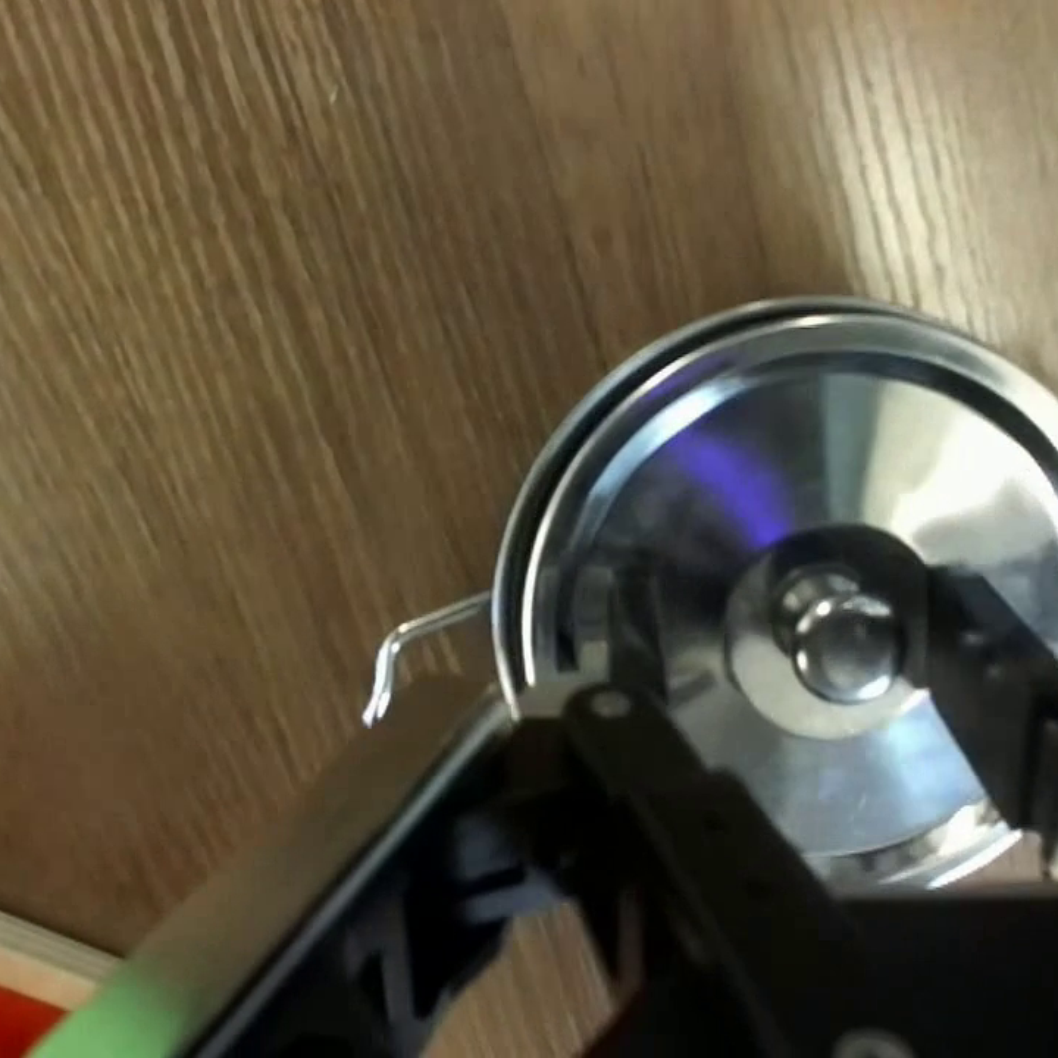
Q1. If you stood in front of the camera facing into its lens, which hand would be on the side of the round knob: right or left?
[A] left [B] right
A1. A

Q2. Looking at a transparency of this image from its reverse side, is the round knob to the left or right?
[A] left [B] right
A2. A

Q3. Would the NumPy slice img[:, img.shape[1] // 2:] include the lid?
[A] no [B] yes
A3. B

